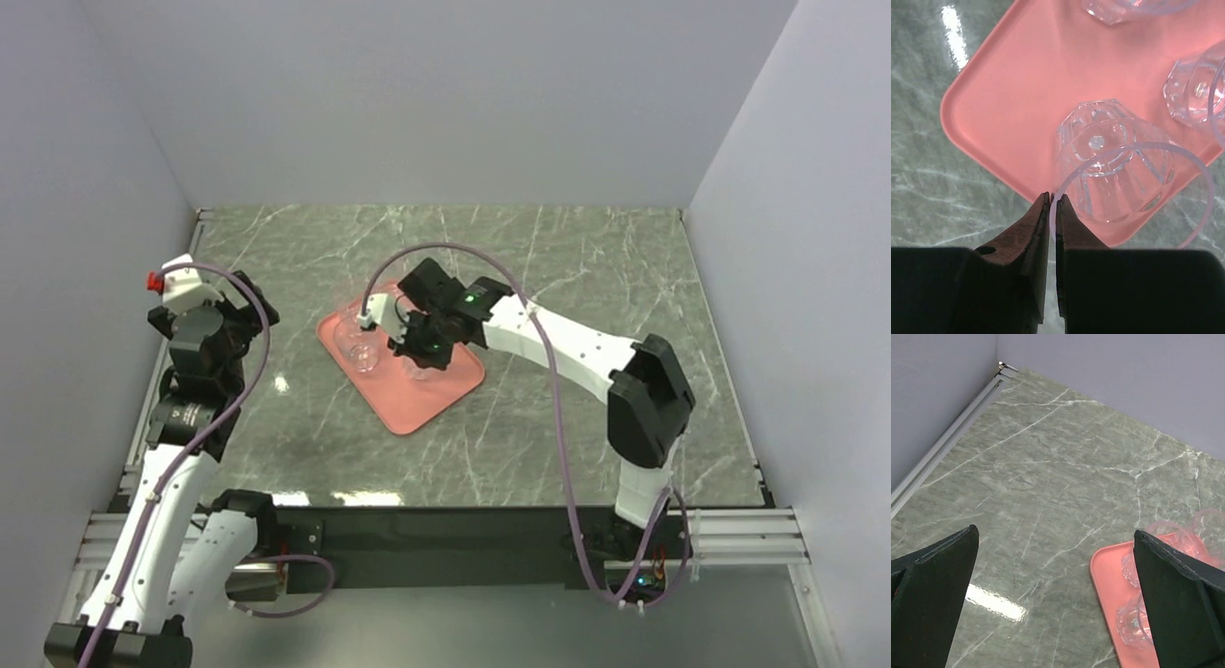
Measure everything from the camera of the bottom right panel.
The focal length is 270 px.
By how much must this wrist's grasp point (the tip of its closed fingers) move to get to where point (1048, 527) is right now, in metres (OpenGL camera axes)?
(-0.014, -0.024, -0.288)

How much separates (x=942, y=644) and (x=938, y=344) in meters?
0.443

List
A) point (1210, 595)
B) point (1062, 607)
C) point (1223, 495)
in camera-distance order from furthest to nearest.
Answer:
point (1223, 495) > point (1062, 607) > point (1210, 595)

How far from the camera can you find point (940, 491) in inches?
16.92

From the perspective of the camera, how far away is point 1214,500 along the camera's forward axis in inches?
21.35

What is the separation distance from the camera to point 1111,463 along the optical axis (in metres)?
0.531

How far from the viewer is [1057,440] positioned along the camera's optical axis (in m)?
0.529

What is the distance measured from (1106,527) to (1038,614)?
0.178m

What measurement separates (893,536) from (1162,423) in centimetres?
55.7

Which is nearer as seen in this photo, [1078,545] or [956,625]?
[956,625]

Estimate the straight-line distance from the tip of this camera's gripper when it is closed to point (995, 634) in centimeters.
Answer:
26.4

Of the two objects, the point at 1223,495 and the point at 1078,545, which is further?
the point at 1223,495

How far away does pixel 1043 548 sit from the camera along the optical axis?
0.419 metres

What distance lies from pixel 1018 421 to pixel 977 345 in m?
0.158

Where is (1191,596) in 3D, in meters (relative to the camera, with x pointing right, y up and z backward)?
(0.040, -0.029, -0.080)

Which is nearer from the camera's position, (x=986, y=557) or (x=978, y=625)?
(x=978, y=625)

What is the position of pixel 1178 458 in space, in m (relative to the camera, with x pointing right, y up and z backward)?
(0.259, 0.091, -0.577)

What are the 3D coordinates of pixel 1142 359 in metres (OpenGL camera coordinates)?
(0.161, 0.267, -0.510)

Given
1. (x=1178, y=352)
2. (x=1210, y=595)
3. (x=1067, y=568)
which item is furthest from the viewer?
(x=1178, y=352)

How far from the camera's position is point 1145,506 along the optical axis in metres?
0.497

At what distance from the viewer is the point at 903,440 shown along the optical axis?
0.429 metres

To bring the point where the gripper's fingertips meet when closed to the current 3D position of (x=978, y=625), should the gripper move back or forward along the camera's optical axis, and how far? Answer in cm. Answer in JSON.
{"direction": "forward", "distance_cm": 20.2}

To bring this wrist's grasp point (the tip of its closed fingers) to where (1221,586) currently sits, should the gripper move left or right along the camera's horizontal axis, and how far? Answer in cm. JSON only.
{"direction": "right", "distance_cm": 4.6}

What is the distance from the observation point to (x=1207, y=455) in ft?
1.981

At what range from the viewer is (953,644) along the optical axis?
336 millimetres

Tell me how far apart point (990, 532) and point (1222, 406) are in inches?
19.47

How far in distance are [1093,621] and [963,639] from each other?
174mm
